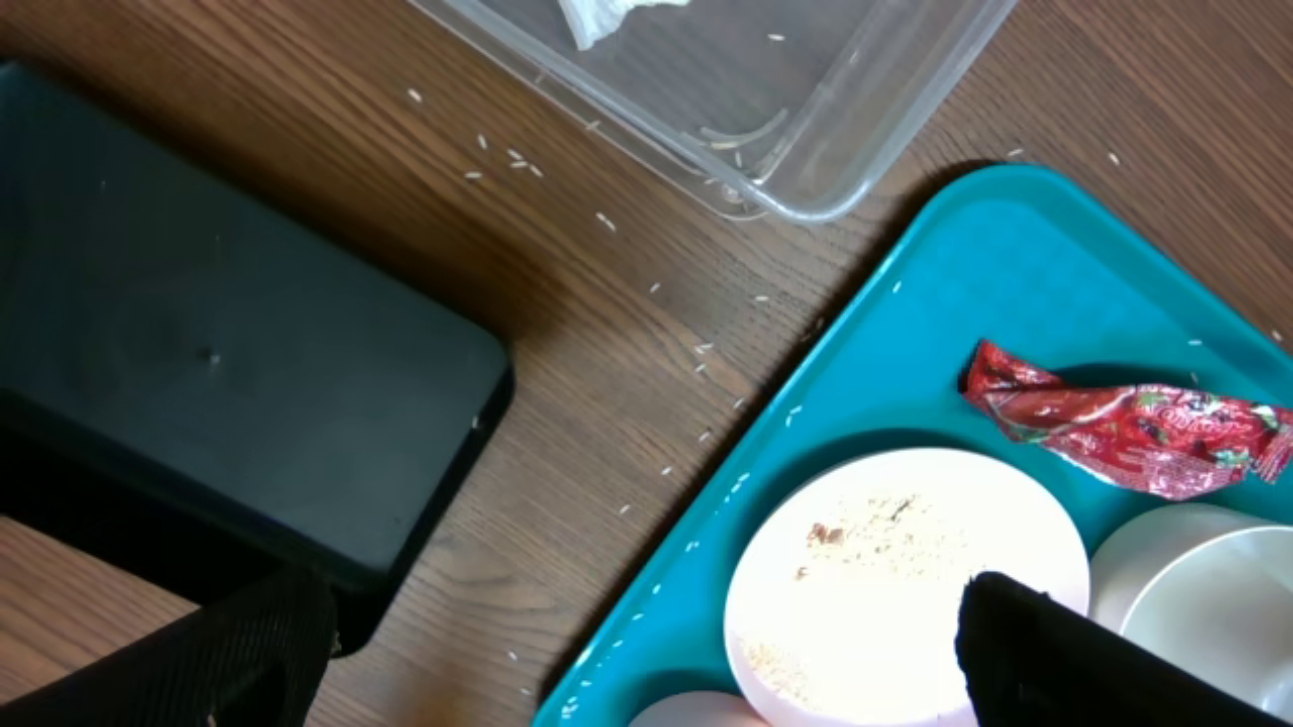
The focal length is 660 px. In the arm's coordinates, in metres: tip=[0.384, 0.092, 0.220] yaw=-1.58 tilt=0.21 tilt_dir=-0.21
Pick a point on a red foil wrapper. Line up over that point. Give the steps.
Red foil wrapper: at (1168, 441)
Where the gripper would land: (627, 320)
Error right in the image ≈ 0.248 m
Error up in the image ≈ -0.047 m
Image right, in the arm's axes = (cos(yaw), sin(yaw)) = (cos(-1.58), sin(-1.58)) = (-0.009, -1.000)
Image up, in the arm's axes = (-sin(yaw), cos(yaw)) = (1.000, -0.009)
Move = error right × image right + error up × image up = 0.248 × (-0.009, -1.000) + (-0.047) × (1.000, -0.009) = (-0.049, -0.248) m
New position = tip + move = (0.384, 0.092) + (-0.049, -0.248) = (0.335, -0.156) m
Length of the move = √((-0.049)² + (-0.248)²) = 0.253 m
Lined up before the move (within 0.02 m)? 0.253 ≥ 0.02, so no
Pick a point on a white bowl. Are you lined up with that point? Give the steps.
White bowl: at (1017, 524)
Where the gripper would land: (627, 320)
Error right in the image ≈ 0.196 m
Error up in the image ≈ -0.098 m
Image right, in the arm's axes = (cos(yaw), sin(yaw)) = (cos(-1.58), sin(-1.58)) = (-0.009, -1.000)
Image up, in the arm's axes = (-sin(yaw), cos(yaw)) = (1.000, -0.009)
Move = error right × image right + error up × image up = 0.196 × (-0.009, -1.000) + (-0.098) × (1.000, -0.009) = (-0.100, -0.195) m
New position = tip + move = (0.384, 0.092) + (-0.100, -0.195) = (0.284, -0.103) m
Length of the move = √((-0.100)² + (-0.195)²) = 0.219 m
Lined up (within 0.02 m)? 0.219 ≥ 0.02, so no
